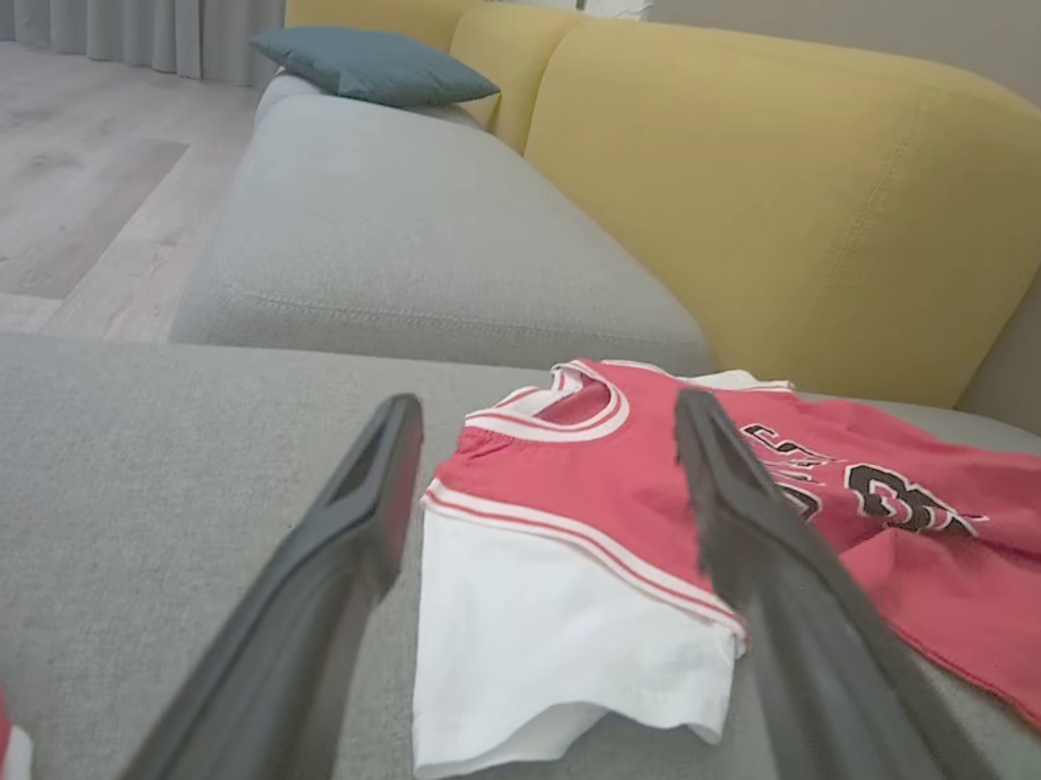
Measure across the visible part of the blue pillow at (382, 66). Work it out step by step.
Physical size: about 65.0 cm
Endpoints: (252, 41), (498, 90)
Size in pixels = sqrt((498 - 252)^2 + (90 - 41)^2) = 251 px
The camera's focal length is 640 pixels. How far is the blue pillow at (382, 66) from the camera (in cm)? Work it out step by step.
Distance from the camera = focal length * physical size / size in pixels = 640 * 65.0 / 251 = 165.7 cm
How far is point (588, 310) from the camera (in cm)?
68.4
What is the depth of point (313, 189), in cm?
76.4
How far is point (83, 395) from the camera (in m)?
0.32
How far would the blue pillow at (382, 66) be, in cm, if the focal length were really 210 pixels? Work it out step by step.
Distance from the camera = focal length * physical size / size in pixels = 210 * 65.0 / 251 = 54.4 cm
